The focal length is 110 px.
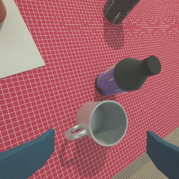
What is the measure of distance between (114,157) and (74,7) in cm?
42.9

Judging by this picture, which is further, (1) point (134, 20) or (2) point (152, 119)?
(1) point (134, 20)

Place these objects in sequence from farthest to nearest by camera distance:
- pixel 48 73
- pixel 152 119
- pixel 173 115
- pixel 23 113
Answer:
pixel 173 115 > pixel 152 119 > pixel 48 73 > pixel 23 113

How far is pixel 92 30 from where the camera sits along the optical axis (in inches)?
12.60

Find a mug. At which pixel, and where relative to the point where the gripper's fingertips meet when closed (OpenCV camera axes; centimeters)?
(102, 122), offset (2.3, 3.6, 17.5)

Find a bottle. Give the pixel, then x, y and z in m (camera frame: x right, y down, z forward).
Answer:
[127, 75], at (0.065, -0.024, 0.183)

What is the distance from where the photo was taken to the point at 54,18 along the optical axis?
287 mm

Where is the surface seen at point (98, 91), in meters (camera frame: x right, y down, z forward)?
(0.025, 0.005, 0.290)

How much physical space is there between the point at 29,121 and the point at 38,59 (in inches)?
5.37

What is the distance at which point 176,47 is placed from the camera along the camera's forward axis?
0.46 metres

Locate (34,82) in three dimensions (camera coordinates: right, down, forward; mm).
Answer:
(-119, -16, 250)

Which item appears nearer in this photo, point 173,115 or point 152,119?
point 152,119

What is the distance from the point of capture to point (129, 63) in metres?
0.18

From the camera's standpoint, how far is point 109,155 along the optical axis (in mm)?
282

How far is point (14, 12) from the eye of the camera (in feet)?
0.84

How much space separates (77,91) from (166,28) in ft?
1.62

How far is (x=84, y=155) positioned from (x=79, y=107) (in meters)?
0.12

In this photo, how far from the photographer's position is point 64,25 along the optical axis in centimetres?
29.3

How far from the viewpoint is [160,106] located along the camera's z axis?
1.220ft
